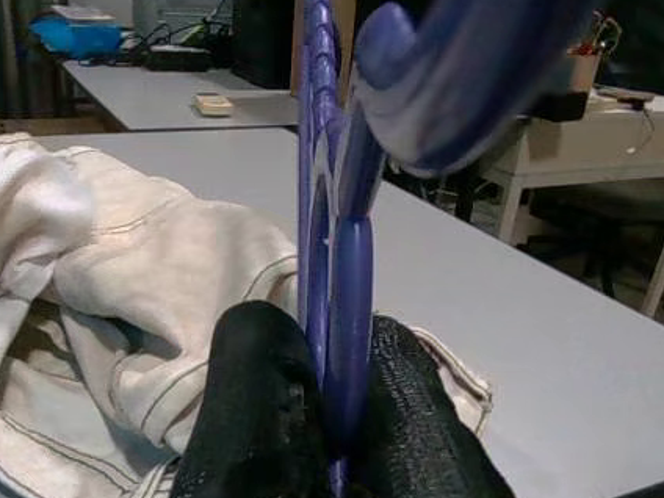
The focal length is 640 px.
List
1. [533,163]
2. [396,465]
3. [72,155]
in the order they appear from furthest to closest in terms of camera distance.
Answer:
1. [533,163]
2. [72,155]
3. [396,465]

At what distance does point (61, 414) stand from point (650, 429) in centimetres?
28.9

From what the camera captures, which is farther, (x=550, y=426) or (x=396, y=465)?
(x=550, y=426)

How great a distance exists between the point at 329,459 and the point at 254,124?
2.892ft

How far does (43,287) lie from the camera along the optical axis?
10.41 inches

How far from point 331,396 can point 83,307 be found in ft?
0.789

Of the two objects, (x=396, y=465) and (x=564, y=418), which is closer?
(x=396, y=465)

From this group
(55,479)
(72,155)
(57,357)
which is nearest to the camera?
(55,479)

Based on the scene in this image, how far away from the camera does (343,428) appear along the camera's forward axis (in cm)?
6.8

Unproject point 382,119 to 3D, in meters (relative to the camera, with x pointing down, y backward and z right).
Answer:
(-0.012, -0.061, 0.005)

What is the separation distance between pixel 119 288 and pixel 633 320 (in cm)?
35.2

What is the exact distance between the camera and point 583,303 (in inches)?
18.53

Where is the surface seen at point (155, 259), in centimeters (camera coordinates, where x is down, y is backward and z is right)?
(0.5, -27.7, -7.8)

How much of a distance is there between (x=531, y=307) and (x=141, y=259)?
0.946 feet

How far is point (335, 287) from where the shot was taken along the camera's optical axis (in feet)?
0.228

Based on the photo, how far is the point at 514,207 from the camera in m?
1.198

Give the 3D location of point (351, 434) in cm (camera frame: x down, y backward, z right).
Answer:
(2.0, -6.8, 0.2)

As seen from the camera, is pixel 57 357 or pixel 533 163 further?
pixel 533 163

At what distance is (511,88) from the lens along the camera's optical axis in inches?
1.90

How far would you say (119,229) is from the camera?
32.6 cm

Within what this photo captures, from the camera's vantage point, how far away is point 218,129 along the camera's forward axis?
88.9cm

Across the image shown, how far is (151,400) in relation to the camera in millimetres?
216

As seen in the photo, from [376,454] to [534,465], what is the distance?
0.264 m
